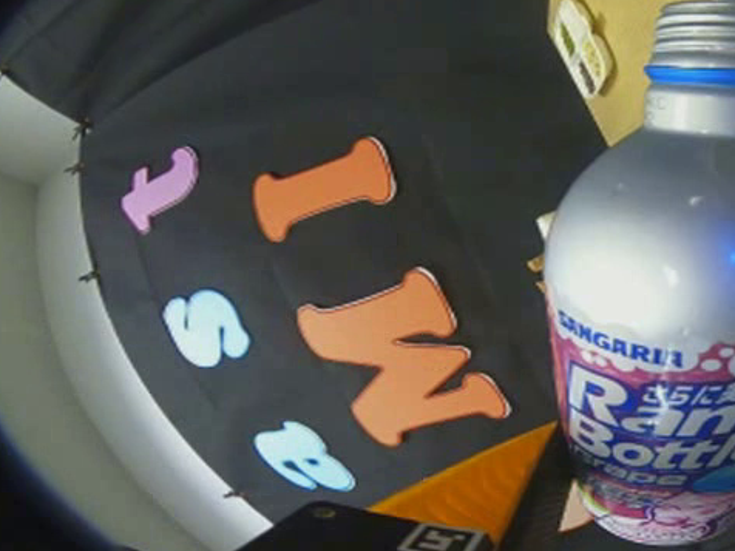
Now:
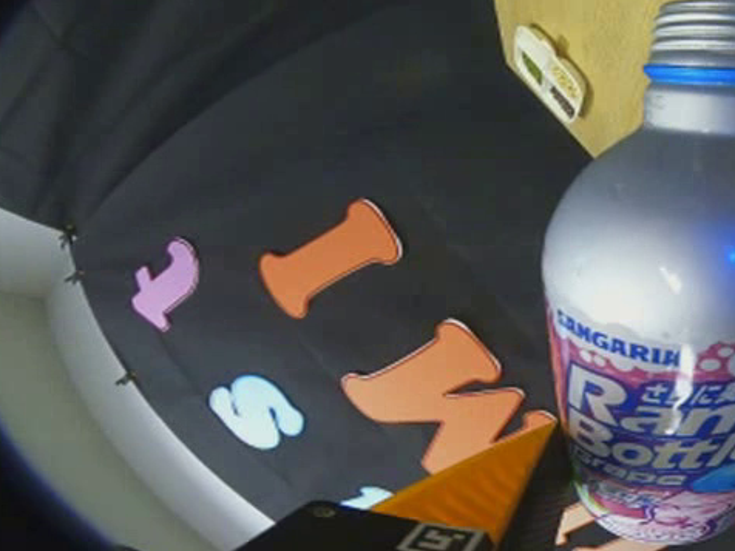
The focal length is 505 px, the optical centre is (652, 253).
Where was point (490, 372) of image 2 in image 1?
[444, 326]
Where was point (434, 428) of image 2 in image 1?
[374, 373]
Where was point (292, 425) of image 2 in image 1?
[236, 347]
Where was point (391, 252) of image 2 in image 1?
[383, 193]
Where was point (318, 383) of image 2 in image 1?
[275, 309]
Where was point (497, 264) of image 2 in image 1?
[482, 223]
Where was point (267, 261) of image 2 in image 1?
[263, 182]
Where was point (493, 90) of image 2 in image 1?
[527, 55]
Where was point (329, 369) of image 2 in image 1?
[289, 297]
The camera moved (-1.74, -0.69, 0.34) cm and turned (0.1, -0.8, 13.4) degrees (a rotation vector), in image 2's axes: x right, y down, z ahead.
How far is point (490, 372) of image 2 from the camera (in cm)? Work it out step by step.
Same point in image 1: (444, 326)
Lens distortion: too large to triangulate
Depth by eye ≈ 64.4 cm
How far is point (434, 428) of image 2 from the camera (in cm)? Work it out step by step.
Same point in image 1: (374, 373)
Lens distortion: too large to triangulate
Depth by eye ≈ 62.2 cm
